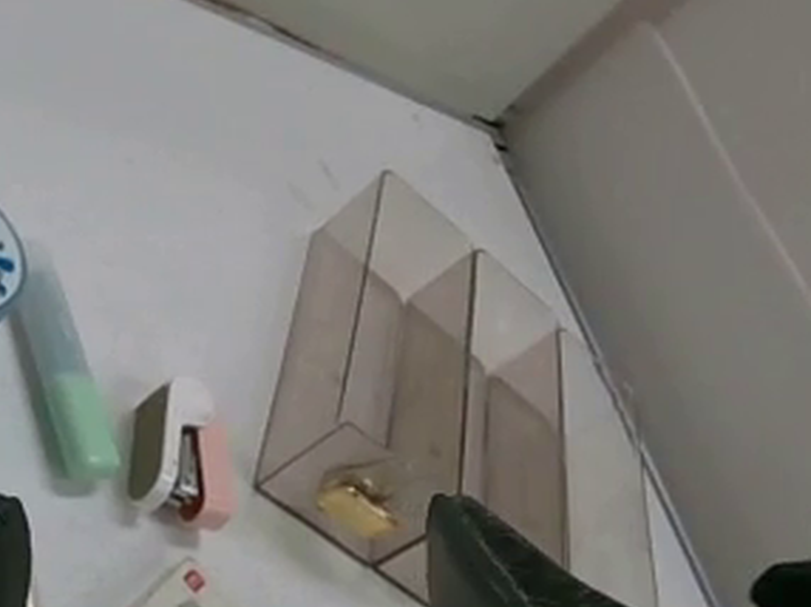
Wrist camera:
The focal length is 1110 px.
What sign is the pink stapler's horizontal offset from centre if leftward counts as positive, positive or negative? Positive
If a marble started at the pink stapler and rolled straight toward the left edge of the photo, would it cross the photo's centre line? No
